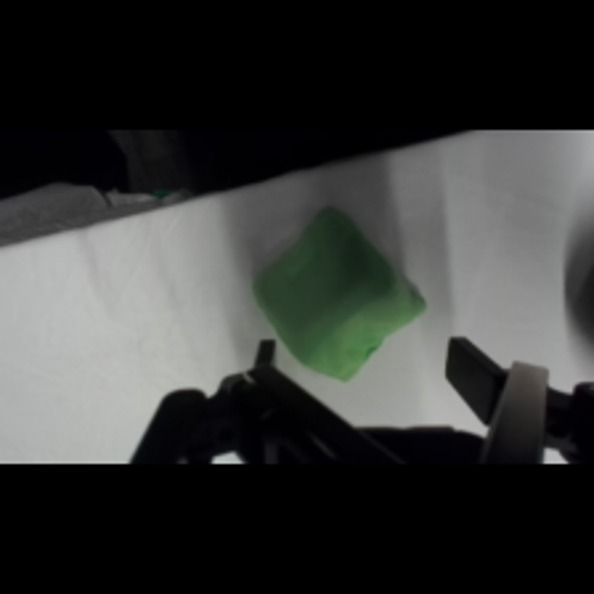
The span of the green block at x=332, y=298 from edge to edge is 3.2 inches.
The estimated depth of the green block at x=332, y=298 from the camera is 7.9 inches.
